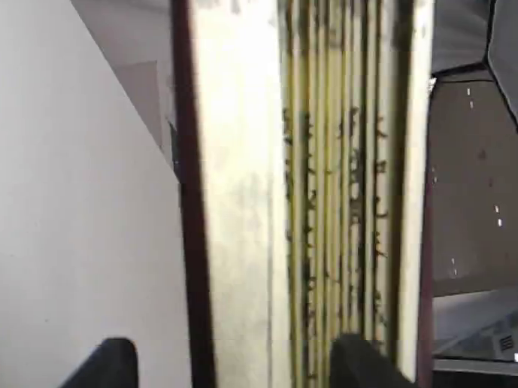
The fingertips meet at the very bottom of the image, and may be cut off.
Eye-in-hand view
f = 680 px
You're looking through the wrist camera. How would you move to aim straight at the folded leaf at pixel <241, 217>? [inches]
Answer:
right by 0.0, up by 1.3
